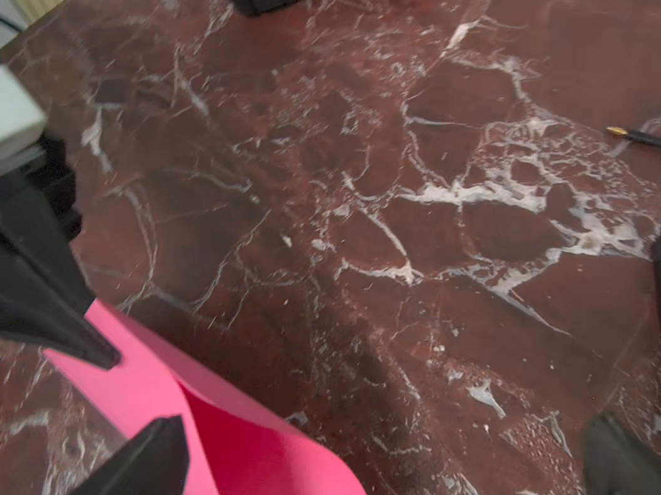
**What is the forward (approach-axis) distance from the jaw tips to the paper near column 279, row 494? Roughly is fine.**
Approximately 0.06 metres.

**Do I correct left or right to get aligned with the paper?**
Left, I think.

**Please tell me if, in the camera image, the end effector must shift up or down to be aimed at the paper.**
Go down to aim at the paper.

